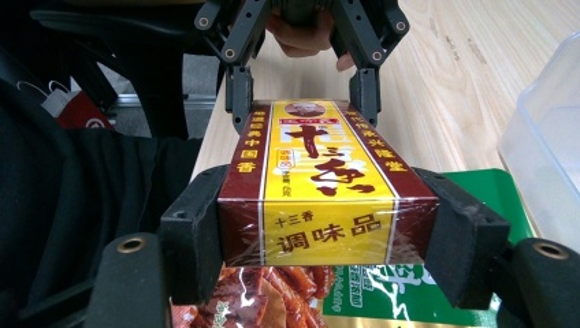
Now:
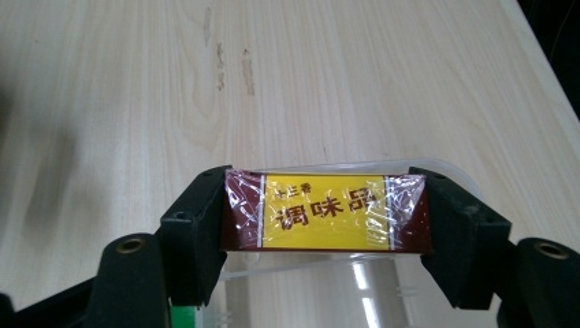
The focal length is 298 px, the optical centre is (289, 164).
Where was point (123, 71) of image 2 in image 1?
hidden
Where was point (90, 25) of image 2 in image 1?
hidden
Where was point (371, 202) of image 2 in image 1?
moved
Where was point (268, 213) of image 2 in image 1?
moved
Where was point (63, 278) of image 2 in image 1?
hidden
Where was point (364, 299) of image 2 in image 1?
out of view
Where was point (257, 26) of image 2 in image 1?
[473, 26]
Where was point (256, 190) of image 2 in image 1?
moved
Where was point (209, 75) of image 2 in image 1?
[446, 52]
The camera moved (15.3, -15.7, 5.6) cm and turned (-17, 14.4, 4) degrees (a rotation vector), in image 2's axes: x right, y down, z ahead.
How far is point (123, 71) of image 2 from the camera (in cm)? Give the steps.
Same point in image 1: hidden, so can't triangulate
Depth by eye ≈ 25.2 cm
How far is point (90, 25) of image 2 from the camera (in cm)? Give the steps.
Same point in image 1: hidden, so can't triangulate
Depth by eye ≈ 26.5 cm
